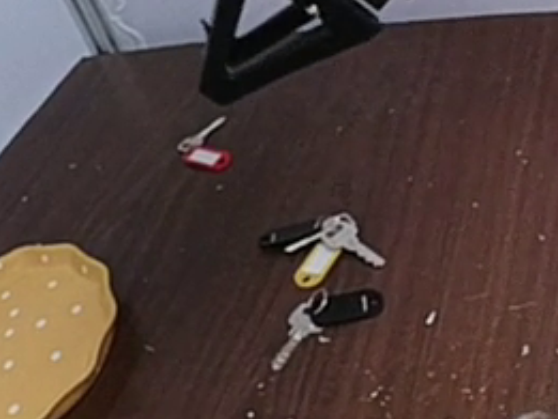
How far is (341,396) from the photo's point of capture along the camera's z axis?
1.365 ft

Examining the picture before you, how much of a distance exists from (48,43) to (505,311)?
2.160 feet

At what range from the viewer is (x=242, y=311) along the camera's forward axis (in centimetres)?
49.2

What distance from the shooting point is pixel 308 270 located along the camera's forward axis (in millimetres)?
497

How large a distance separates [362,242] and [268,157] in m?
0.143

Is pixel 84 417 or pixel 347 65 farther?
pixel 347 65

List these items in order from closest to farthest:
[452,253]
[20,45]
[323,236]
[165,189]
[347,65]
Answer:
[452,253]
[323,236]
[165,189]
[347,65]
[20,45]

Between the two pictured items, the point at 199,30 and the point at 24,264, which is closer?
the point at 24,264

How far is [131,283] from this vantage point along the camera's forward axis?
54.5 cm

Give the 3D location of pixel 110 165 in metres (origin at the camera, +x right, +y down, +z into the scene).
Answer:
(-0.163, -0.042, 0.682)

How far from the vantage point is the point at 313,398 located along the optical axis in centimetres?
42.2

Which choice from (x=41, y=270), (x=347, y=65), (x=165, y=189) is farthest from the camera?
(x=347, y=65)

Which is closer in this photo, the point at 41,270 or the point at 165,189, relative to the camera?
the point at 41,270

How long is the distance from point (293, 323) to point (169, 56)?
0.457 metres

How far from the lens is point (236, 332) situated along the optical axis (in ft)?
1.567

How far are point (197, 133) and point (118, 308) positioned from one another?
211 mm

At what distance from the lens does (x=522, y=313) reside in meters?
0.419

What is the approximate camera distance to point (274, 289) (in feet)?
1.633

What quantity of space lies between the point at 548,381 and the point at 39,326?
0.364 m

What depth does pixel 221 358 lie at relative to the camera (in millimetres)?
466

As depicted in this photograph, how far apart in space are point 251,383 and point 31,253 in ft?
0.795

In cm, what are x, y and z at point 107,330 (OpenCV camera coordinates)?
(-11.7, 8.4, 48.4)

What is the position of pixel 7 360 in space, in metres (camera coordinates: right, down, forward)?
(-0.202, 0.115, 0.506)
